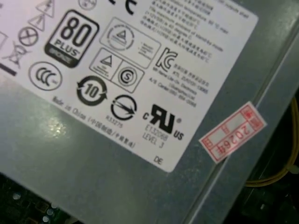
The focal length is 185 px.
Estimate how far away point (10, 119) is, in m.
0.04
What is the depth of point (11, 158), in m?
0.04
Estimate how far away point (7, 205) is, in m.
0.18
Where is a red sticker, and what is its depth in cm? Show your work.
Position in the image: (232, 132)
Opposite edges: (208, 152), (258, 112)
Size in pixels = sqrt((258 - 208)^2 + (152 - 112)^2) = 64 px
True size: about 1.5 cm
Distance from the camera = focal length * true size / size in pixels = 185 * 1.5 / 64 = 4.3 cm
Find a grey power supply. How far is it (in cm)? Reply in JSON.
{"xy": [117, 182], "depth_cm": 4.2}
